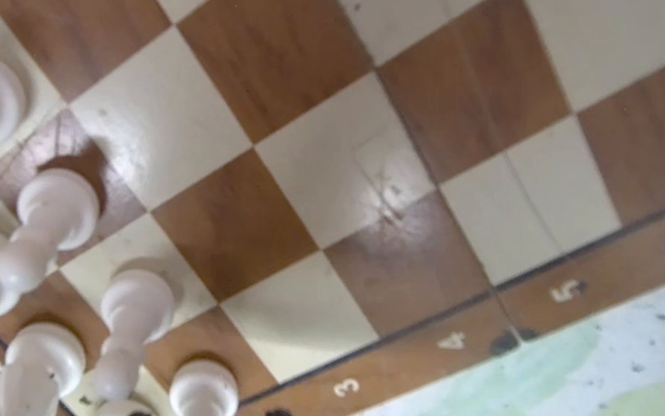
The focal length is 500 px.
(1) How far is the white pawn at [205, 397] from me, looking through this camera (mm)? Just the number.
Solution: 115
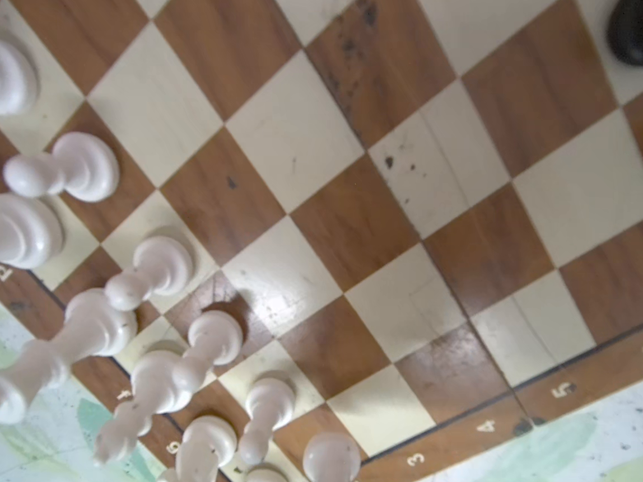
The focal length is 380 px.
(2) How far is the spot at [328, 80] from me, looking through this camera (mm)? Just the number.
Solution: 93
